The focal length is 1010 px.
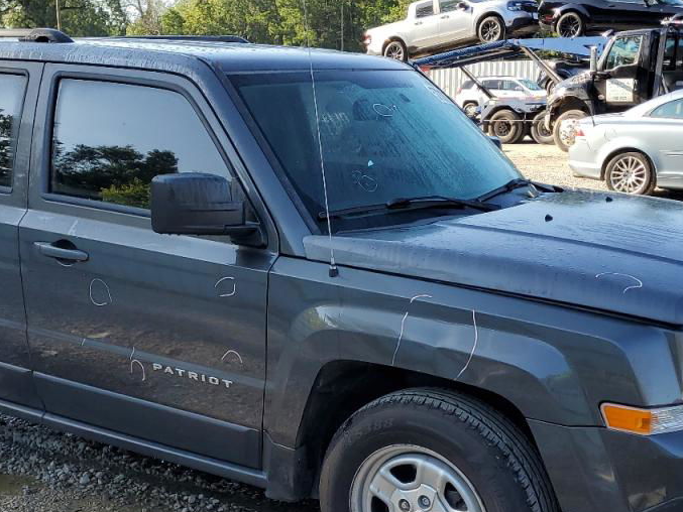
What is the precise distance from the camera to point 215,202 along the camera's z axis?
342 centimetres

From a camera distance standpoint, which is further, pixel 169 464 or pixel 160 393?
pixel 169 464

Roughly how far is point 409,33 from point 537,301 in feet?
79.7

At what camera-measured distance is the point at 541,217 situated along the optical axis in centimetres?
383

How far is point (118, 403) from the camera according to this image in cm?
403

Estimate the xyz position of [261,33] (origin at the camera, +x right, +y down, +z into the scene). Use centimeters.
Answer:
(-465, -1279, 5977)

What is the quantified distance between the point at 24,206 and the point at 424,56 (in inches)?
904

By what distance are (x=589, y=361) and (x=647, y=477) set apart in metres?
0.38

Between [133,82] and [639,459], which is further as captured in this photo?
[133,82]

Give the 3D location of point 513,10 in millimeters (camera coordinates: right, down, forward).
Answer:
(4023, -5760, 24795)

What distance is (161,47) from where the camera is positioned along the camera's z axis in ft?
13.7

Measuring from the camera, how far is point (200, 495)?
4488 mm

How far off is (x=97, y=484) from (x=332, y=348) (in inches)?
71.3

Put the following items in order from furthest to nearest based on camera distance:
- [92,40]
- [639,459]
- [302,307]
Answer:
[92,40]
[302,307]
[639,459]

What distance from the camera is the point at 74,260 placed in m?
4.00

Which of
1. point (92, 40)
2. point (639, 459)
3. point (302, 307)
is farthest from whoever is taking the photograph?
point (92, 40)

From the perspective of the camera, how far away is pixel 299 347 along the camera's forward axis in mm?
3473

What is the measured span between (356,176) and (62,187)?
4.04 ft

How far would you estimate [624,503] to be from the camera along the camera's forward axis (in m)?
2.99

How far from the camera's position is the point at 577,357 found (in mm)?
2985

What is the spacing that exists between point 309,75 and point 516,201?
3.20 ft

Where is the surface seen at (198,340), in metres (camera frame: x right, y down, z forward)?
(-0.53, 0.31, 3.74)

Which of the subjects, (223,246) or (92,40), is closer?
(223,246)
